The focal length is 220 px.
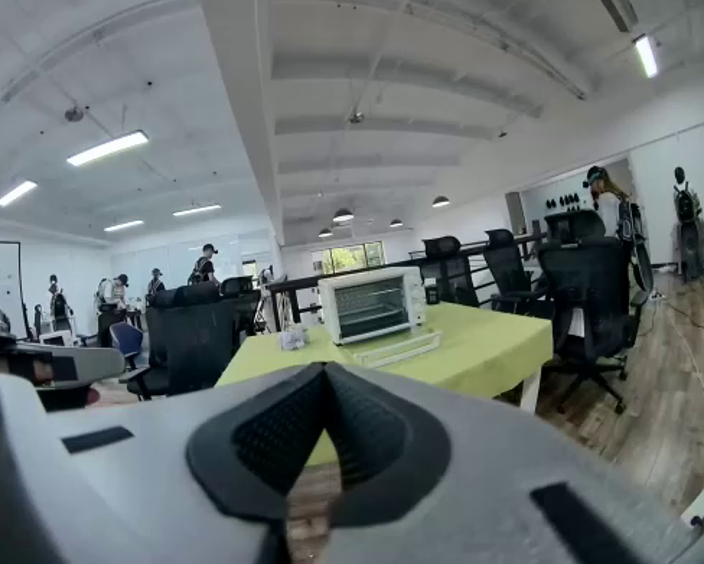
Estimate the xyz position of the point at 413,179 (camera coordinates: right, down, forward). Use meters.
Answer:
(1.742, -2.770, 5.548)

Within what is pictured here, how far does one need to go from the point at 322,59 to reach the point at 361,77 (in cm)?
59.8

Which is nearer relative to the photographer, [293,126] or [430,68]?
[430,68]

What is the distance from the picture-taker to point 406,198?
585.8 cm

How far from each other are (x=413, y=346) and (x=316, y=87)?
3571mm

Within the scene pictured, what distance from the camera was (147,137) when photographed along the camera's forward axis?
1547 mm

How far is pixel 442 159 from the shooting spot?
5.024 metres

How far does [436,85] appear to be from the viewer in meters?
2.592

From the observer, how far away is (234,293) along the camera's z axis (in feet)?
5.774

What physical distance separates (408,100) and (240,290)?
13.253 feet

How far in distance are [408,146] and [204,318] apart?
526.6 cm

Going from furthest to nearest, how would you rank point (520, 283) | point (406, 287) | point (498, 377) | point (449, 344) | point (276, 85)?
point (276, 85)
point (520, 283)
point (406, 287)
point (449, 344)
point (498, 377)

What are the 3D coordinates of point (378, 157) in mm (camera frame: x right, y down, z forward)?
(698, -2945, 4728)

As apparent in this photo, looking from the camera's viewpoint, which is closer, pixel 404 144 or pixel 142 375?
pixel 142 375

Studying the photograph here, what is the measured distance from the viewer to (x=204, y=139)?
279.4 cm

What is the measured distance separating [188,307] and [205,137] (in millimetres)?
3342

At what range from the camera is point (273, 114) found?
110.78 inches

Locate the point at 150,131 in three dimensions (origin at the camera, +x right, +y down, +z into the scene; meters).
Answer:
(-3.167, -2.335, 2.098)

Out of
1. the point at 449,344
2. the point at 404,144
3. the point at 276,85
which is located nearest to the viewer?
the point at 449,344

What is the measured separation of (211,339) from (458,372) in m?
1.432

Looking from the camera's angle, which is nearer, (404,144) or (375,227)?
(404,144)

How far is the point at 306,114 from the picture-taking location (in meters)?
3.008

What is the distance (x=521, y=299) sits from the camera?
1502 millimetres
